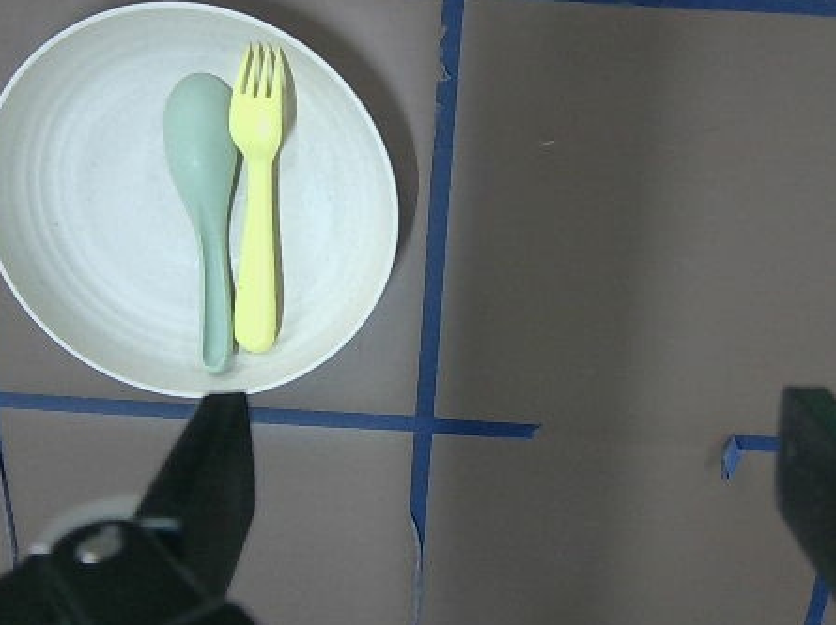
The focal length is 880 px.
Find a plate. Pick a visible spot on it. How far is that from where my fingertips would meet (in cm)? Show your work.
Where the fingertips would meet: at (512, 410), depth ≈ 15.9 cm
Plate: at (85, 220), depth ≈ 43.7 cm
Ahead = object depth − fingertip depth = 43.7 − 15.9 = 27.8 cm
Right of the fingertips ≈ -19.2 cm
Down from the fingertips ≈ -2.7 cm
Distance = √(ahead² + right² + down²) = √(27.8² + (-19.2)² + (-2.7)²) = 33.9 cm
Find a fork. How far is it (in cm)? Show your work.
Location: (256, 107)
Edge pixels: (249, 349), (259, 44)
Apparent span = √((259 − 249)² + (349 − 44)²) = 305 px
Physical span ≈ 15.2 cm
Depth = focal length × physical span ÷ apparent span = 880 × 15.2 ÷ 305 = 43.9 cm
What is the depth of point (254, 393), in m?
0.437
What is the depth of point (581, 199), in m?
0.434
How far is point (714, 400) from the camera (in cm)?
46.8
